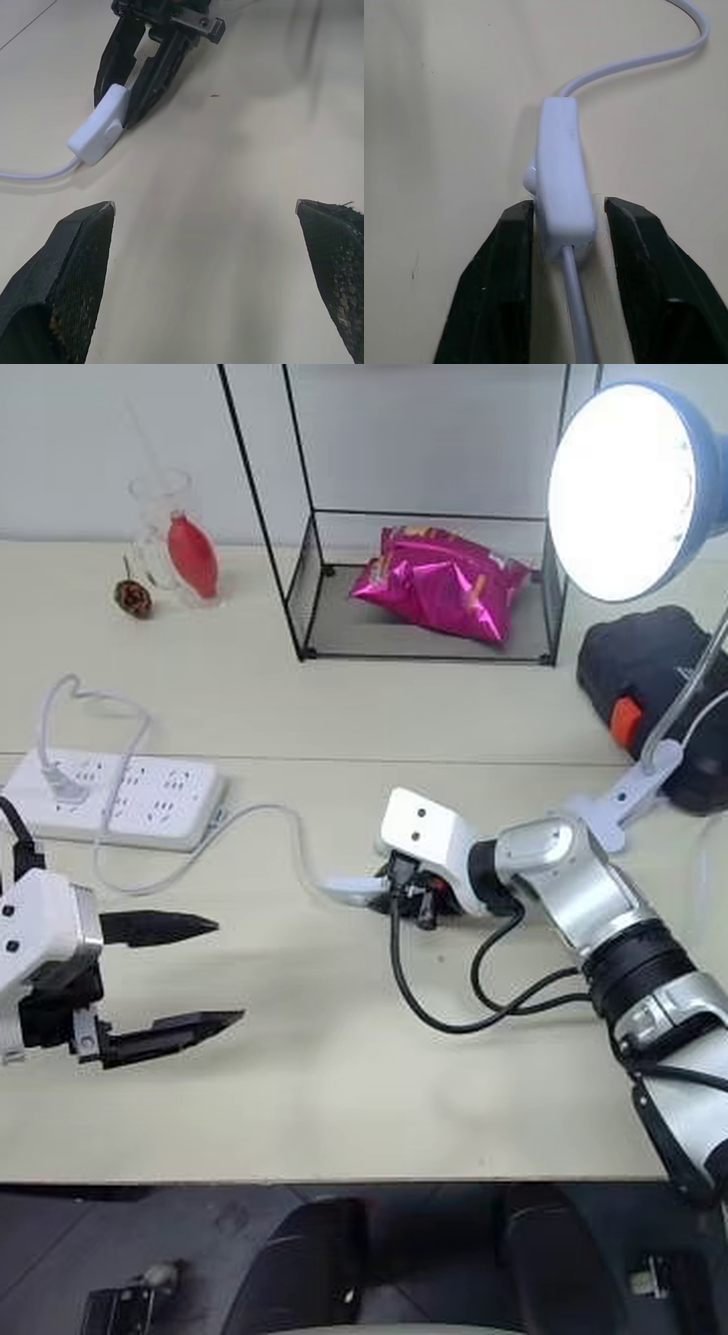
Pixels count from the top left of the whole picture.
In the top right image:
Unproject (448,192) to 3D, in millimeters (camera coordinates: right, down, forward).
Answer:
(-38, 4, 117)

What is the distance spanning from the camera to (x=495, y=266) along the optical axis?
0.07 m

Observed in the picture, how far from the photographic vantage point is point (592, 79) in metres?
0.15

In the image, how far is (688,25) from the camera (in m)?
0.19

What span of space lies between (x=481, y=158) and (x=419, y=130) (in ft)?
0.10

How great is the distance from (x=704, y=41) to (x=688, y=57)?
20mm

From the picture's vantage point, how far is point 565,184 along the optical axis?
89 millimetres

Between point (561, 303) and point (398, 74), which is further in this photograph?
point (398, 74)

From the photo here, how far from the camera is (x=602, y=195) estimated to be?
0.12 m

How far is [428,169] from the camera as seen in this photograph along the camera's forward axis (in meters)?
0.12

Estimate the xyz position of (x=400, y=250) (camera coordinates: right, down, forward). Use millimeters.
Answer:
(-52, 24, 104)

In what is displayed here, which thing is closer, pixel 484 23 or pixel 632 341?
pixel 632 341

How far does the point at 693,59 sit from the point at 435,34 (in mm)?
146

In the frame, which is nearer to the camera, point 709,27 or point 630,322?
point 630,322

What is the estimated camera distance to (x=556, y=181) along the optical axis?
0.09 meters

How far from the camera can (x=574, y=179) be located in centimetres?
9.0

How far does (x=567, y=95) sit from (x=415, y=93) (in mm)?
73
